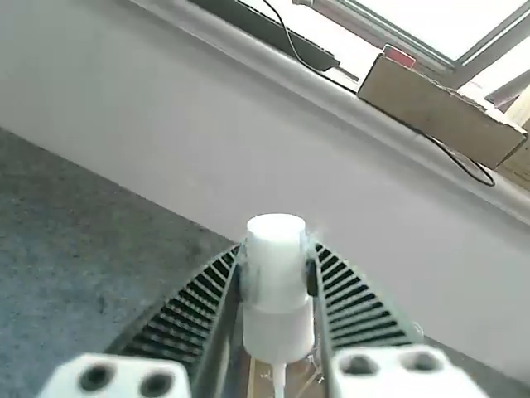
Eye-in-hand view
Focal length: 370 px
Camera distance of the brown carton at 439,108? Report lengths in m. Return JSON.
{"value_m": 0.451}

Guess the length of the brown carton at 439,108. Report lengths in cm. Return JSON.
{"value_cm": 20.7}

